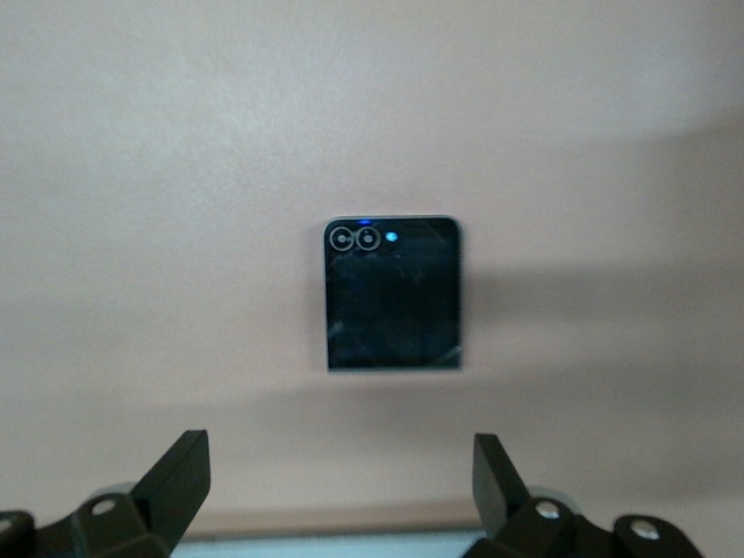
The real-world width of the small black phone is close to 7.1 centimetres.
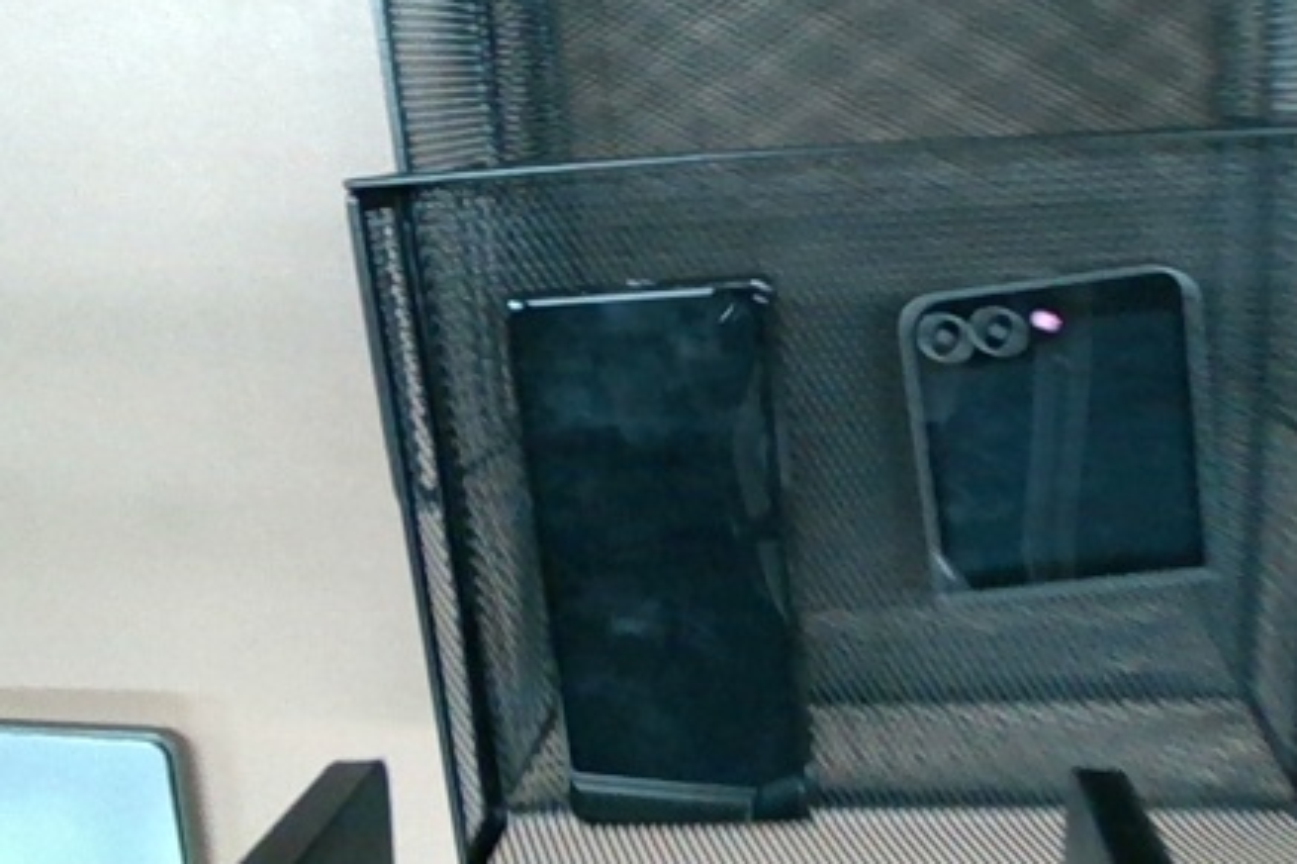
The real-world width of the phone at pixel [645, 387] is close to 6.5 centimetres.
